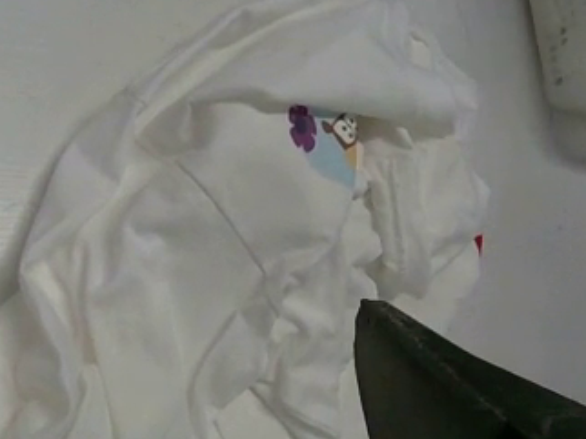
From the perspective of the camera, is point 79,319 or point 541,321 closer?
point 79,319

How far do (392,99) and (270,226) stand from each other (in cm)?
9.3

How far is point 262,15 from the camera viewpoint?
14.29 inches

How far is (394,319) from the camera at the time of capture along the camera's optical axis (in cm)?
13.1

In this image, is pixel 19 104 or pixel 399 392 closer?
pixel 399 392

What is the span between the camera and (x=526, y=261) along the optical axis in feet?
2.045

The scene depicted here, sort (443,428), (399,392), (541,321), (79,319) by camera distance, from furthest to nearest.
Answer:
1. (541,321)
2. (79,319)
3. (399,392)
4. (443,428)

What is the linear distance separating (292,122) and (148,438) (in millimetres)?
169

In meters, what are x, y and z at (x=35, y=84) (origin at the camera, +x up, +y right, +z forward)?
(0.069, -0.131, 0.351)

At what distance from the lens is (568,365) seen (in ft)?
2.080

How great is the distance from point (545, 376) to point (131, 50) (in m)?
0.422

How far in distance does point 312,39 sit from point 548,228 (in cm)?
37.7

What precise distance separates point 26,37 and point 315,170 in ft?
0.533

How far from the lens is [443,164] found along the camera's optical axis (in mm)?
422

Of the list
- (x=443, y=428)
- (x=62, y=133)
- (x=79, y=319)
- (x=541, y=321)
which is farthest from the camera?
(x=541, y=321)

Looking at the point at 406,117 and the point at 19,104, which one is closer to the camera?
the point at 19,104

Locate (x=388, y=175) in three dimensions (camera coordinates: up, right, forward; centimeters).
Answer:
(2.3, 4.9, 39.1)

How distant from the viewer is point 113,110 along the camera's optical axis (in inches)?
13.65

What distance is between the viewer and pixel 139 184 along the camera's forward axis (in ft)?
1.104

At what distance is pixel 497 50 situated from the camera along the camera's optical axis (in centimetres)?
66.3

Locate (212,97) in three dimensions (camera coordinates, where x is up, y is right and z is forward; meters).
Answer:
(0.058, -0.039, 0.339)

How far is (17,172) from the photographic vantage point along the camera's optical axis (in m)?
0.335

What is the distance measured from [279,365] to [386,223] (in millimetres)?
95
